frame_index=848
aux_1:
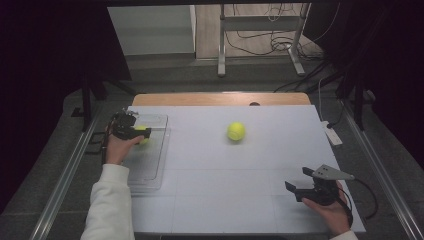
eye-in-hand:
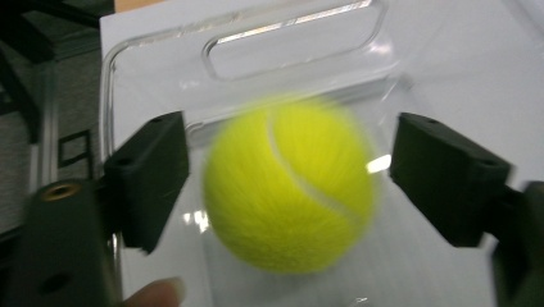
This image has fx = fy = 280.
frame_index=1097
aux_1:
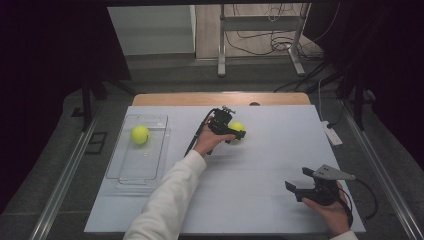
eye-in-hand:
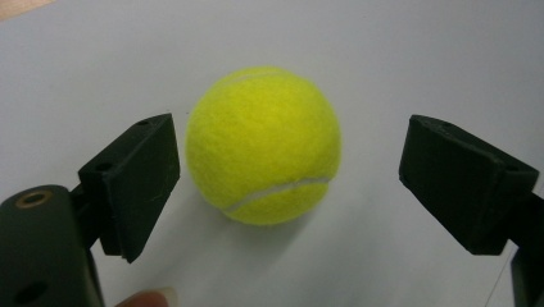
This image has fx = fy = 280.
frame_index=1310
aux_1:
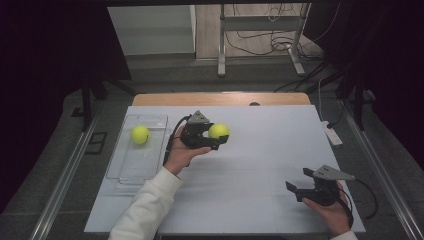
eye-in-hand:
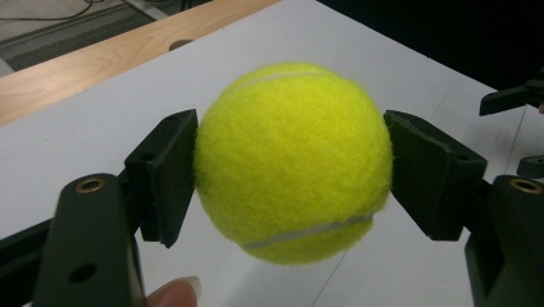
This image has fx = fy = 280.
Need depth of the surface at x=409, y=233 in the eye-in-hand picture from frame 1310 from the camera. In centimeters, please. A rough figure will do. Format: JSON {"answer_cm": 24}
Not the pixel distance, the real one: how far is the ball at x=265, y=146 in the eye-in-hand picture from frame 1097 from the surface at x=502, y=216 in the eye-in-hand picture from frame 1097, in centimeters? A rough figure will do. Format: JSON {"answer_cm": 7}
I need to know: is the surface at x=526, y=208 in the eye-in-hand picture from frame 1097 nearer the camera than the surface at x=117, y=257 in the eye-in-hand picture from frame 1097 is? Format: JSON {"answer": true}
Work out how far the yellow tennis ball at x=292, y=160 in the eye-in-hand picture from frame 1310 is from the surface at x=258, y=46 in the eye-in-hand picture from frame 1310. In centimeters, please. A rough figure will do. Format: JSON {"answer_cm": 34}
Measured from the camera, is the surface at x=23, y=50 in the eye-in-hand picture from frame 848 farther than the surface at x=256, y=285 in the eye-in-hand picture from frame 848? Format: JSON {"answer": true}
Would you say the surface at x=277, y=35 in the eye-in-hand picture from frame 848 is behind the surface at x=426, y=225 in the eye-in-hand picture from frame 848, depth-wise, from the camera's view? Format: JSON {"answer": true}
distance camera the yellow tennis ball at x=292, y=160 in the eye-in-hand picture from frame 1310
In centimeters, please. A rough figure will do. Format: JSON {"answer_cm": 8}
